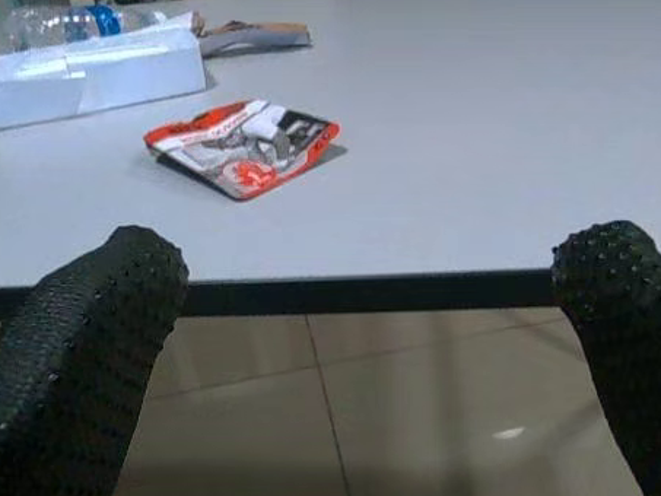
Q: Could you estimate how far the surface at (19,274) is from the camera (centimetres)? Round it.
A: approx. 23 centimetres
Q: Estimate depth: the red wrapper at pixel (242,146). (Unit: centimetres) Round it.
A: approx. 31 centimetres
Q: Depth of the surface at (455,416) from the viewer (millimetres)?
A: approx. 1073 millimetres
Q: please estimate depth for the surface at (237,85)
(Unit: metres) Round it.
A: approx. 0.43 metres
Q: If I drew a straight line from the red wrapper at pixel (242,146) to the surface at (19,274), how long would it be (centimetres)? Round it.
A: approx. 13 centimetres
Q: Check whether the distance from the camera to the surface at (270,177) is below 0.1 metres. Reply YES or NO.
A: NO
